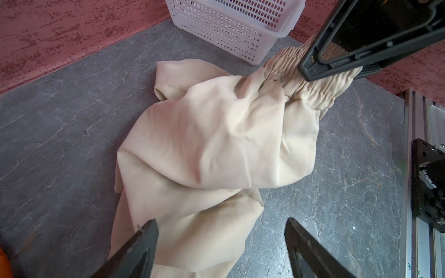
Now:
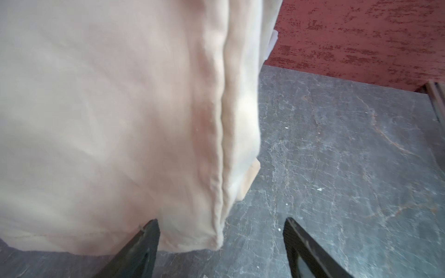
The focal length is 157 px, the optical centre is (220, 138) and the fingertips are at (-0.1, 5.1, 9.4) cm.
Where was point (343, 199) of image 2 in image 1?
[323, 169]
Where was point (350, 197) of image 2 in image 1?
[328, 168]
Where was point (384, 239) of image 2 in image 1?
[343, 199]
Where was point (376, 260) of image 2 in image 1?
[335, 210]
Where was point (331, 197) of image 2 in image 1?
[315, 166]
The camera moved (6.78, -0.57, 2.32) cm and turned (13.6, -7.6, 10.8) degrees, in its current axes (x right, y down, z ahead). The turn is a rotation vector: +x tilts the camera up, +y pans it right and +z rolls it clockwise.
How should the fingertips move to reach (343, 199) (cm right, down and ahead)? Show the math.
Match in image 1: (323, 169)
Lens distortion: small
Without the rotation = (323, 169) rotated by (-13.6, 7.6, -10.8) degrees = (373, 190)
Shift in x = 373 − 343 = 30 px
Pixels from centre = 373 − 220 = 153 px
Depth = (focal length × move right − pixels from centre × move ahead) ÷ shift = (157 × 6.78 − 153 × 2.32) ÷ 30 = (1064.46 − 354.96) ÷ 30 = 709.5 ÷ 30 = 23.6 cm
Right of the camera ≈ 18.6 cm
Down from the camera ≈ 8.7 cm
From the fingertips = (right, down, depth) − fingertips = (18.6, 8.7, 23.6) − (-0.1, 5.1, 9.4) = (18.7, 3.6, 14.2) cm
Between the fingers? no
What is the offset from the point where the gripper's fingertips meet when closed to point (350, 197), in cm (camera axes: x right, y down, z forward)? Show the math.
Match in image 1: (328, 168)
Lens distortion: small
Without the rotation = (328, 168) rotated by (-13.6, 7.6, -10.8) degrees = (379, 187)
Shift in x = 379 − 350 = 29 px
Pixels from centre = 379 − 220 = 159 px
Depth = (focal length × move right − pixels from centre × move ahead) ÷ shift = (157 × 6.78 − 159 × 2.32) ÷ 29 = (1064.46 − 368.88) ÷ 29 = 695.58 ÷ 29 = 24.0 cm
Right of the camera ≈ 20.0 cm
Down from the camera ≈ 8.6 cm
From the fingertips = (right, down, depth) − fingertips = (20.0, 8.6, 24.0) − (-0.1, 5.1, 9.4) = (20.1, 3.5, 14.6) cm
Between the fingers? no
